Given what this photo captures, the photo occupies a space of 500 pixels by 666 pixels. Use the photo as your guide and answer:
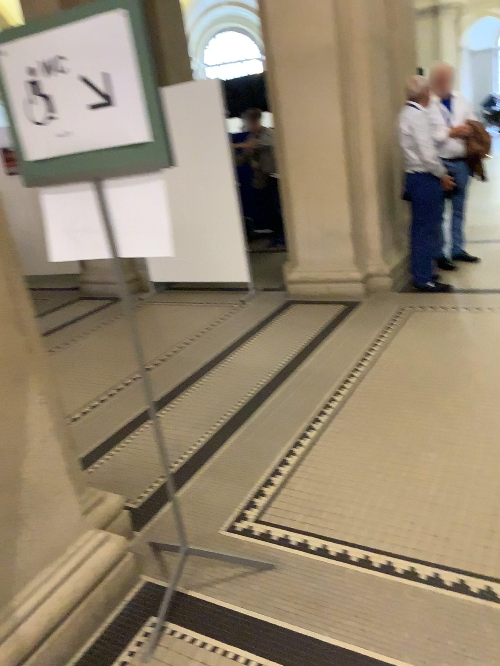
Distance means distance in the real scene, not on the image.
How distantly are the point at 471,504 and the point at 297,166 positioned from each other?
3225mm

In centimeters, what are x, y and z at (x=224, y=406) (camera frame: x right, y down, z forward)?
(-16, 43, 322)

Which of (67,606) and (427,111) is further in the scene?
(427,111)

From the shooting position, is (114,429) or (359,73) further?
(359,73)

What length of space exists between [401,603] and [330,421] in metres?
1.18

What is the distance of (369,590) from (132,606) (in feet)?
2.68

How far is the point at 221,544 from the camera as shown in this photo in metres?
2.15

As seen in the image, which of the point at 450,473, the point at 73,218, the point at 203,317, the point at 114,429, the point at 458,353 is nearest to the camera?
the point at 73,218

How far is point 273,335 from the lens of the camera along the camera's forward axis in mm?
4191

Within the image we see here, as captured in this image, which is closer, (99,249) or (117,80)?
(117,80)

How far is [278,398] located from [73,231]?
1.86 metres

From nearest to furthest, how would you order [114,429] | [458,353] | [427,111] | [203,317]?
[114,429] < [458,353] < [427,111] < [203,317]

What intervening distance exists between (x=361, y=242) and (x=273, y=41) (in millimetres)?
1738

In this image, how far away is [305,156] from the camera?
14.9 ft

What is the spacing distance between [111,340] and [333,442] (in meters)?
2.54

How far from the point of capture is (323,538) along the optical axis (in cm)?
209

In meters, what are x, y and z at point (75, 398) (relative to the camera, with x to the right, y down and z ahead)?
(-1.13, 0.43, 3.58)

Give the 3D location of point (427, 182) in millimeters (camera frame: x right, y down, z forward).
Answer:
(1378, -1167, 4340)

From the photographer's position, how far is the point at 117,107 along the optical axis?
1.38 m

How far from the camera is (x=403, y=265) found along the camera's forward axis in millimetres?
4973

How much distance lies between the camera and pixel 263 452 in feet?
8.86

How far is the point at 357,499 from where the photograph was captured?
7.47ft

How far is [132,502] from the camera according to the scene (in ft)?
8.12
